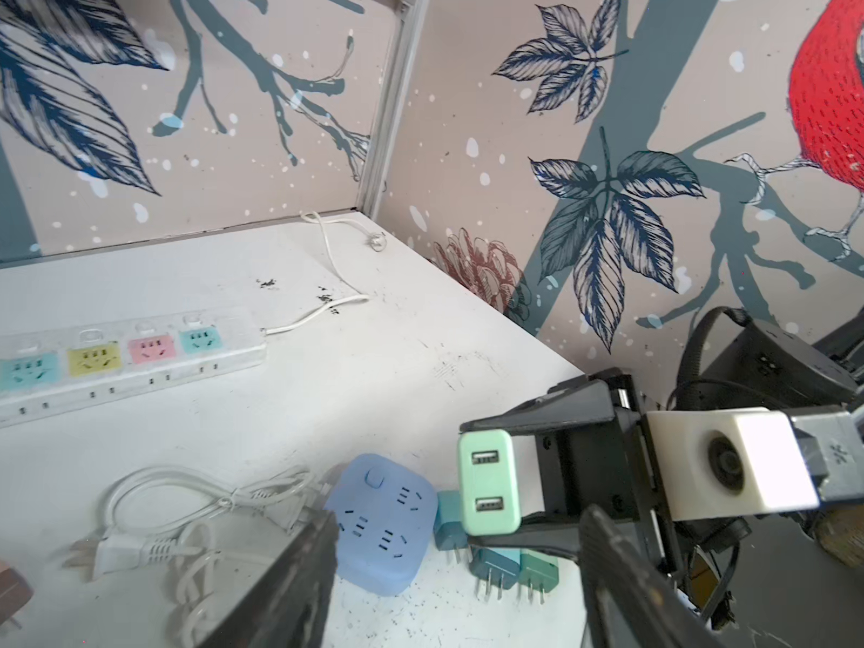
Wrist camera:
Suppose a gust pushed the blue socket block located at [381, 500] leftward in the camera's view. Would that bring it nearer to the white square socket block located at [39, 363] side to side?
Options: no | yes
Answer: yes
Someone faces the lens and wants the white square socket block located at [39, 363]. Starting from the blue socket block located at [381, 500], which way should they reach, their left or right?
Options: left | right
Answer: right
